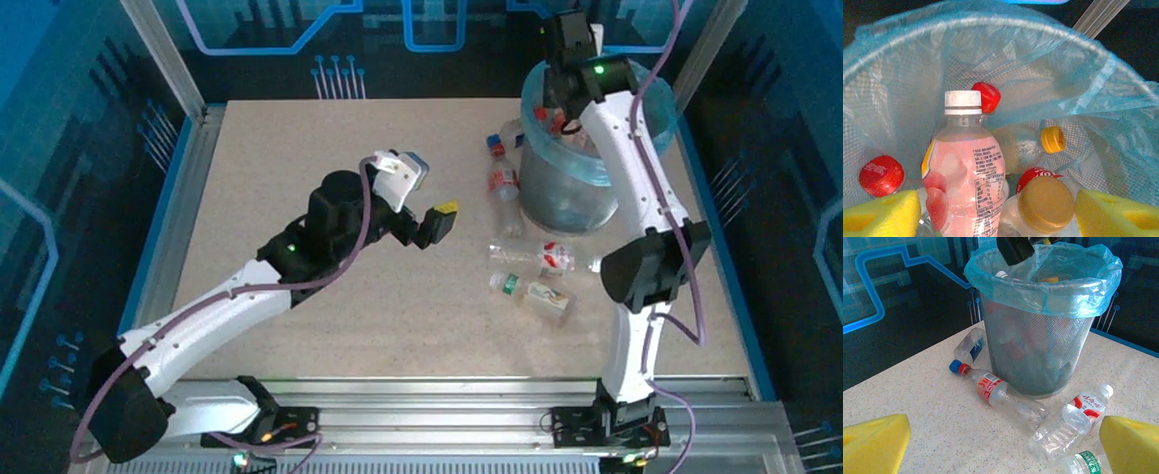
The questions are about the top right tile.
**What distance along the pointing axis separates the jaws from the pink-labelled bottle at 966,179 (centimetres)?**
5.2 centimetres.

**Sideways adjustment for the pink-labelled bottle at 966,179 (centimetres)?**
2.2 centimetres left.

